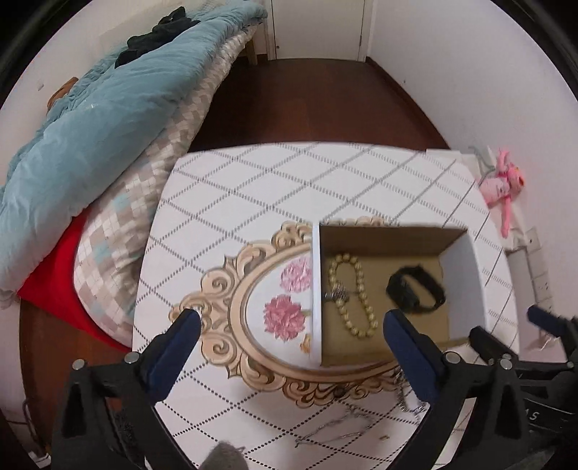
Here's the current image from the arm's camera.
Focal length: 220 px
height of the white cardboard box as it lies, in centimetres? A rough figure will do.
7
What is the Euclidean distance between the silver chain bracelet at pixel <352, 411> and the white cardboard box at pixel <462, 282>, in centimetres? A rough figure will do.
19
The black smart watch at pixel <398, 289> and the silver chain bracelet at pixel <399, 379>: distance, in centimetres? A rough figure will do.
10
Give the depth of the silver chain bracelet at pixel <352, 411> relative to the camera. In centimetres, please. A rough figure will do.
18
